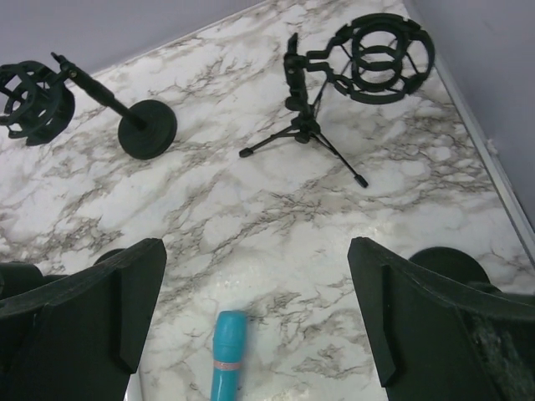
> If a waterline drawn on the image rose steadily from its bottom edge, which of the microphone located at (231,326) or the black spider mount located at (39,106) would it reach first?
the microphone
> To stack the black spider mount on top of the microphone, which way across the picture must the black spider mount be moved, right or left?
right
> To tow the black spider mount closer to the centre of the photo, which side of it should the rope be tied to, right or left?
right
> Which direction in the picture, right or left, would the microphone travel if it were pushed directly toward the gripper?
right
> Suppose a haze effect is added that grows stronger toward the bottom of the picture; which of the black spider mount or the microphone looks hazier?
the microphone
